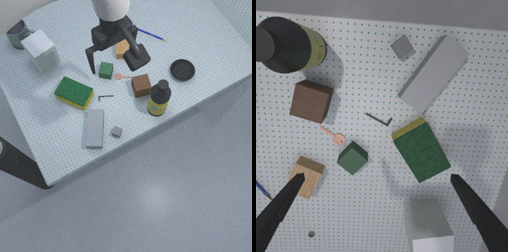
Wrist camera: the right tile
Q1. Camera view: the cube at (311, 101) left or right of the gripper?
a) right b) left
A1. b

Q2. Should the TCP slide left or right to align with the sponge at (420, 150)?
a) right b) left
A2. a

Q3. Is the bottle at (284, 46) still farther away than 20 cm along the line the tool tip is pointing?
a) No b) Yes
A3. a

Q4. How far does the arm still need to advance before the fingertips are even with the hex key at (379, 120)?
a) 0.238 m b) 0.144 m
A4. a

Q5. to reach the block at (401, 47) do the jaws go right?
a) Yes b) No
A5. a

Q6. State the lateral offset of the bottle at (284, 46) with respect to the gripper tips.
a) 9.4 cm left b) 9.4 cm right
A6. a

